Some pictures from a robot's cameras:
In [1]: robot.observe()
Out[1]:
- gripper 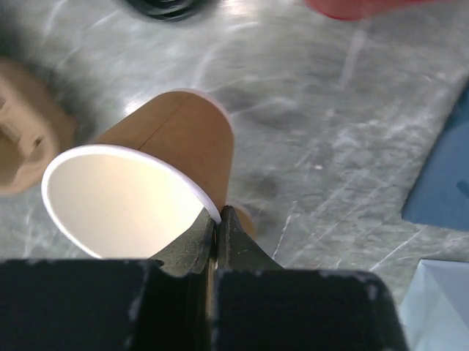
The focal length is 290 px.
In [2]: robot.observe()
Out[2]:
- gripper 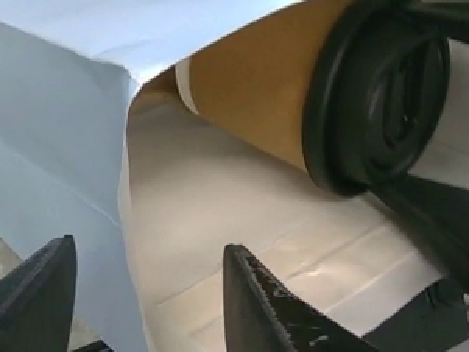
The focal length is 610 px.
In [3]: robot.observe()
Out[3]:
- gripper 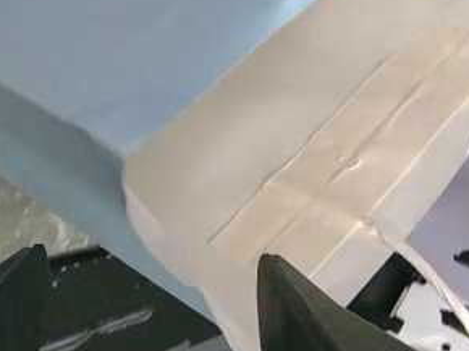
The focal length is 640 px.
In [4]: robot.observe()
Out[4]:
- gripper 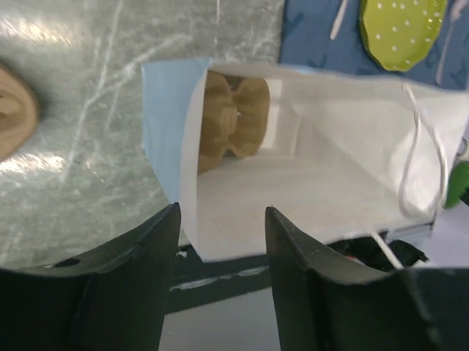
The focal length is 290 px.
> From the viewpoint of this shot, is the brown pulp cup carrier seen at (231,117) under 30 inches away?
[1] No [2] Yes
[2]
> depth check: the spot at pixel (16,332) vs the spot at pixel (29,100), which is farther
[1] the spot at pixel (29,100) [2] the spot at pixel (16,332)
[1]
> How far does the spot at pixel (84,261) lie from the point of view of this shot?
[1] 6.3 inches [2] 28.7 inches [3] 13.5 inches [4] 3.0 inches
[4]
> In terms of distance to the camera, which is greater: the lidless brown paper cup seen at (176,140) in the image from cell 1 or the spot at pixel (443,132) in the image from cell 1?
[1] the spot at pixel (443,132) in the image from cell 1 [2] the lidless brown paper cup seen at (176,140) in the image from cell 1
[1]
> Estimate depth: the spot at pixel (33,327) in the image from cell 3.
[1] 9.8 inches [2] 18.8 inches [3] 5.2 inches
[3]
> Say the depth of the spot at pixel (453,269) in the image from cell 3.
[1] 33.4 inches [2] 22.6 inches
[1]
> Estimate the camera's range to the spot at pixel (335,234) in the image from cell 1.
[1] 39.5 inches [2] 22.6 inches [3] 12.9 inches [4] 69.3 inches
[3]
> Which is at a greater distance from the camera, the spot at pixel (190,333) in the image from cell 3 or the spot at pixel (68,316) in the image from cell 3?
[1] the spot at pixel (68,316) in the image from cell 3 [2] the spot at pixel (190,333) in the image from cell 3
[2]
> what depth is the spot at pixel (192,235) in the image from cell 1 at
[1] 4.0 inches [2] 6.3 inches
[1]
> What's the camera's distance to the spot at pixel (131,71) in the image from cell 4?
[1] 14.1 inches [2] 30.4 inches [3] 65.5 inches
[1]
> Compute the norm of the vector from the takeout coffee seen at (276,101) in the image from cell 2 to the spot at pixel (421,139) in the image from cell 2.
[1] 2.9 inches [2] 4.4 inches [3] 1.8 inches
[1]
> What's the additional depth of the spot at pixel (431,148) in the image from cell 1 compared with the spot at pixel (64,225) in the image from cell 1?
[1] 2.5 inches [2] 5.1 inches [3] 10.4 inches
[2]
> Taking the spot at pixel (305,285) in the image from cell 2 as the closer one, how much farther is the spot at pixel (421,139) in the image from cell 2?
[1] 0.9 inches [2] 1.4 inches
[2]
